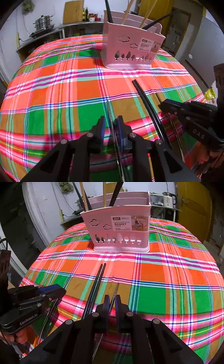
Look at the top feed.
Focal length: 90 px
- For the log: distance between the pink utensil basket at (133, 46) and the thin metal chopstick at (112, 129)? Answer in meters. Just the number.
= 0.172
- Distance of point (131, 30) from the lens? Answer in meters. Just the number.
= 0.128
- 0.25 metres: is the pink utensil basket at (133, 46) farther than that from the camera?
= No
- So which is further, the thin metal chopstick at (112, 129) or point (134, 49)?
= point (134, 49)
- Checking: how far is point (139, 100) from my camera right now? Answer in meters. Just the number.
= 0.155
